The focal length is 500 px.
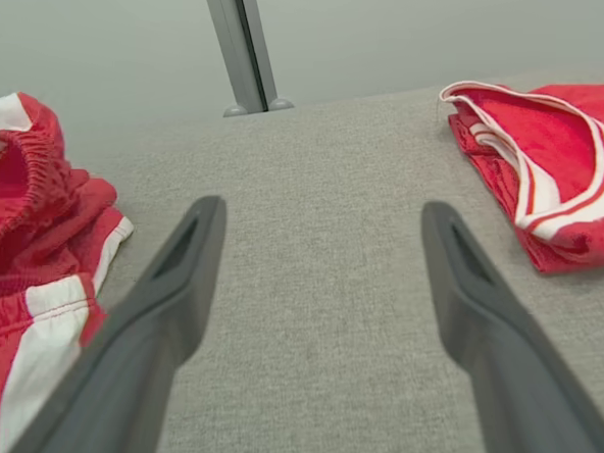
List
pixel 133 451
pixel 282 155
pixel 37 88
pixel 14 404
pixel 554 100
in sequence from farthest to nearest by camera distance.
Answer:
pixel 37 88
pixel 282 155
pixel 554 100
pixel 14 404
pixel 133 451

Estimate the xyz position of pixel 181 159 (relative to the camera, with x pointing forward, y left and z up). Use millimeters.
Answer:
(390, 94, 53)

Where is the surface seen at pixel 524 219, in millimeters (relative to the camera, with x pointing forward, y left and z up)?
(226, -103, 3)

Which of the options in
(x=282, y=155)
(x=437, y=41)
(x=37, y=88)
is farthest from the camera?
(x=37, y=88)

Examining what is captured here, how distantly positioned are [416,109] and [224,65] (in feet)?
1.269

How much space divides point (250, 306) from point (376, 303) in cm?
6.2

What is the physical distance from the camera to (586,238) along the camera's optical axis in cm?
20.5

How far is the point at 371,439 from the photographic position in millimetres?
193

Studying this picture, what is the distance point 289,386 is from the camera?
0.705 ft

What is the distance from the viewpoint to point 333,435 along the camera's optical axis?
19.7 centimetres

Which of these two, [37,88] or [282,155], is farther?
[37,88]

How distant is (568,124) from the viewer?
29.4cm

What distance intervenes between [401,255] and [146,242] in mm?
151

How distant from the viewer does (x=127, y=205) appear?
0.344m

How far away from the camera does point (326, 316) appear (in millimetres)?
237

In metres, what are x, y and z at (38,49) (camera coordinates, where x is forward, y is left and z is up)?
(0.695, 0.371, 0.249)

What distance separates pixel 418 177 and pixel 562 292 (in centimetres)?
11.5

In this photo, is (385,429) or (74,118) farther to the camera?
(74,118)

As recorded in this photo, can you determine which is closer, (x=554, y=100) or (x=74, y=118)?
(x=554, y=100)

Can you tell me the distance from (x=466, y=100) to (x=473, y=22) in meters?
0.401

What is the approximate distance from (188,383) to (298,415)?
0.171 ft

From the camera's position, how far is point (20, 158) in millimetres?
244

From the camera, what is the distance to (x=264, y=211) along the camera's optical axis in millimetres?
308
